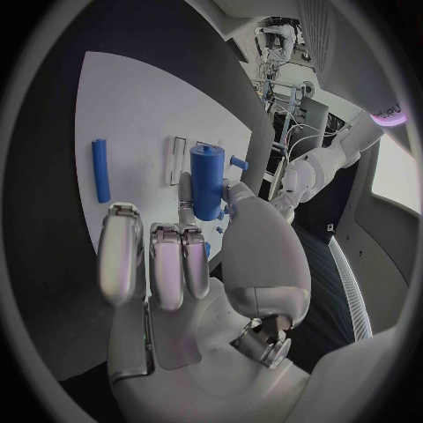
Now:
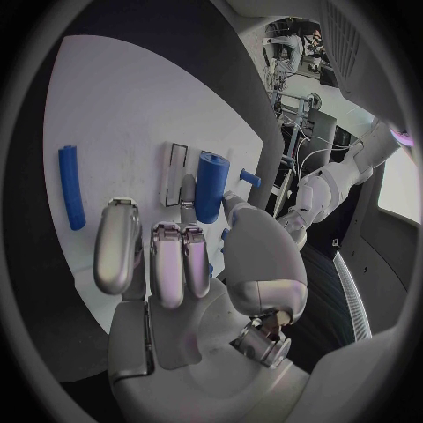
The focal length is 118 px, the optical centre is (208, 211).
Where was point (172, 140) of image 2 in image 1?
[174, 134]
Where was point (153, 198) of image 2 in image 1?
[161, 180]
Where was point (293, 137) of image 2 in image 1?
[286, 124]
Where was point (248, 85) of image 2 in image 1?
[235, 82]
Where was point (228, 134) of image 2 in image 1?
[218, 126]
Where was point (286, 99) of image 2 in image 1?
[278, 87]
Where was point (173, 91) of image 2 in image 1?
[174, 96]
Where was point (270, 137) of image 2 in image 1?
[259, 126]
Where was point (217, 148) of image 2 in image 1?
[210, 138]
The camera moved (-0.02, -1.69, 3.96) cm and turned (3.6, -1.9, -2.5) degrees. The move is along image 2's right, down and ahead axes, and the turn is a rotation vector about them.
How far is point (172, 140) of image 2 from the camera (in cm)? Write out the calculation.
Match in image 1: (174, 134)
Lens distortion: too large to triangulate
Depth by eye ≈ 11.4 cm
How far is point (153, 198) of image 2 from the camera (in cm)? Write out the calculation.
Match in image 1: (161, 180)
Lens distortion: too large to triangulate
Depth by eye ≈ 12.3 cm
